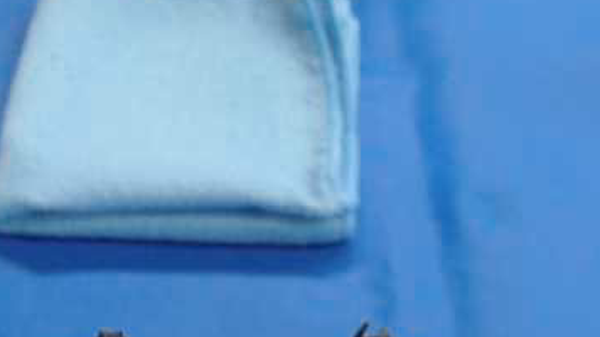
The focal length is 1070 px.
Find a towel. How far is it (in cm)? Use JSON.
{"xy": [172, 115], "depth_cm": 44.9}
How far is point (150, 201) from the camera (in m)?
0.41
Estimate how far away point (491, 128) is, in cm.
45.0
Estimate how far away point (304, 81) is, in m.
0.46
